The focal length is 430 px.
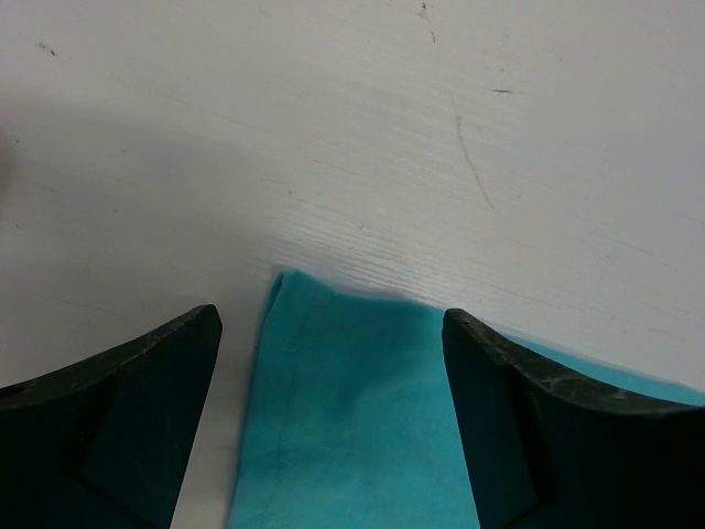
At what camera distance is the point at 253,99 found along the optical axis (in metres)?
0.151

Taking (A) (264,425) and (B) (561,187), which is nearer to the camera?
(A) (264,425)

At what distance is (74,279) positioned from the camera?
141 mm

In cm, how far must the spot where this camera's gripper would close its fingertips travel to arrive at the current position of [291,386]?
3.1

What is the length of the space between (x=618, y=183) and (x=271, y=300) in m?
0.159

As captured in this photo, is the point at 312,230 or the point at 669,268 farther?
the point at 669,268

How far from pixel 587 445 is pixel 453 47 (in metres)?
0.155

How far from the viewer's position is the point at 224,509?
156mm

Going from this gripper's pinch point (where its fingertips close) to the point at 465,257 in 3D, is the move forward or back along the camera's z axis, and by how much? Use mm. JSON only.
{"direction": "forward", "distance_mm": 24}

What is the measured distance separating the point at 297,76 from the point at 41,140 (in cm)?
8.7

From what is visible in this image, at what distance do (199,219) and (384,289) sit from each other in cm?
7.2

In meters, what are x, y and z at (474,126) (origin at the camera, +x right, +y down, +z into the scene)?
(0.052, -0.057, 0.172)

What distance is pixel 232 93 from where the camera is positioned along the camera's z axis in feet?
0.491

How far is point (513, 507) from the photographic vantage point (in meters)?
0.088

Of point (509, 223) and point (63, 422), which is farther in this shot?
point (509, 223)

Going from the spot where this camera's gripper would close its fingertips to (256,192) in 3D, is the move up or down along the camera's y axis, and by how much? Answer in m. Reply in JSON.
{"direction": "up", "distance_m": 0.044}

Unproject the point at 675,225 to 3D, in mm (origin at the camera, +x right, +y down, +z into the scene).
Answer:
(153, -20, 197)

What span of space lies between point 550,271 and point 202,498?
0.535 feet

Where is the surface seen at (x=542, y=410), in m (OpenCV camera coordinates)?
(0.034, 0.024, 0.074)

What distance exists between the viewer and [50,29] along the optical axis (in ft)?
0.445

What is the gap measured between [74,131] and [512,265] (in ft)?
0.550

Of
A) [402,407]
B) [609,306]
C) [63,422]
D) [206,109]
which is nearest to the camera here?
[63,422]

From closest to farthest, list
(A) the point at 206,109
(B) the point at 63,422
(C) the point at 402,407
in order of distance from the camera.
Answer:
1. (B) the point at 63,422
2. (A) the point at 206,109
3. (C) the point at 402,407

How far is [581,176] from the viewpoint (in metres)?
0.184

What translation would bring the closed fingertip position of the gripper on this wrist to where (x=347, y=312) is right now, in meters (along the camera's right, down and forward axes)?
(0.007, 0.000, 0.013)

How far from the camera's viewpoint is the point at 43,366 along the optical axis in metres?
0.140

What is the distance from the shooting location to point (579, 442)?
0.204 ft
